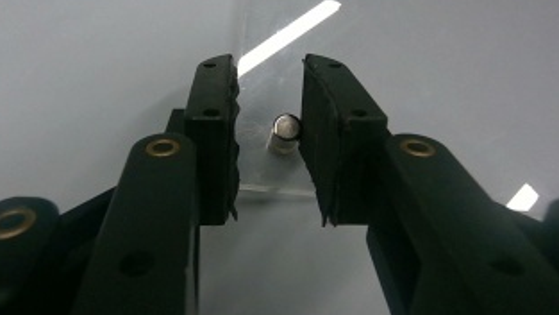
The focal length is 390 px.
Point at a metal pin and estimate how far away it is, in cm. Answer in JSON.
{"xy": [284, 129], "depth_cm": 9.9}
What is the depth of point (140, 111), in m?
0.114
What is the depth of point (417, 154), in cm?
6.8
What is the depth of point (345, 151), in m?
0.073
